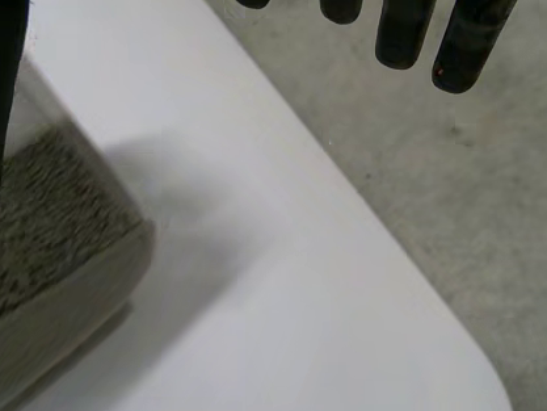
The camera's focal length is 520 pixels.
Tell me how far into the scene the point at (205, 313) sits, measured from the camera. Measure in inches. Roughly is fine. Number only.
9

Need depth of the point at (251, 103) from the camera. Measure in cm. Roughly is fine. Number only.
45

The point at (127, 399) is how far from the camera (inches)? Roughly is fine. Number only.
7

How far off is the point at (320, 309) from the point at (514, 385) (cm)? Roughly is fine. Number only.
33

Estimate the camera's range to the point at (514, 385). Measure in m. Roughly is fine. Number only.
0.54

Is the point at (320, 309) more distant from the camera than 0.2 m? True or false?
True

